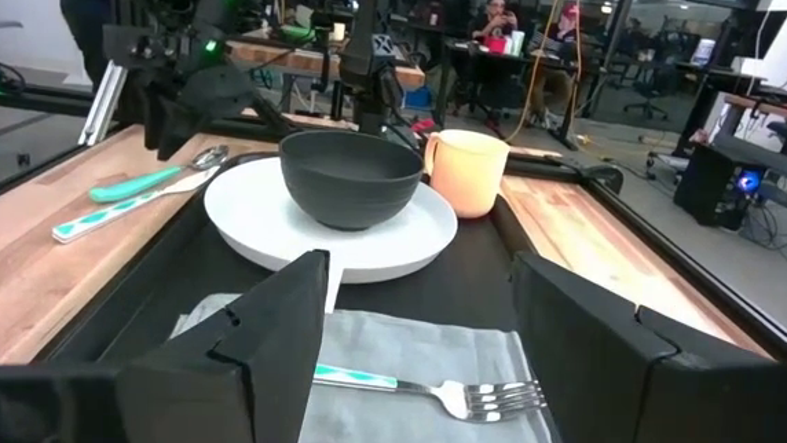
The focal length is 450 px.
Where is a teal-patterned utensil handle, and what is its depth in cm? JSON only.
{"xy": [79, 227], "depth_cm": 40.6}
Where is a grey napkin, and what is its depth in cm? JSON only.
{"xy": [424, 352], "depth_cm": 31.5}
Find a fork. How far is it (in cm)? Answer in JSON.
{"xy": [489, 402], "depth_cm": 28.3}
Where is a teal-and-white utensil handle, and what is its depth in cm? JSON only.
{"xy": [329, 374], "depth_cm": 28.2}
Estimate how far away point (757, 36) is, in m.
3.092
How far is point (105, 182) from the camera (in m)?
0.502
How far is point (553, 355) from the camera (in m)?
0.085
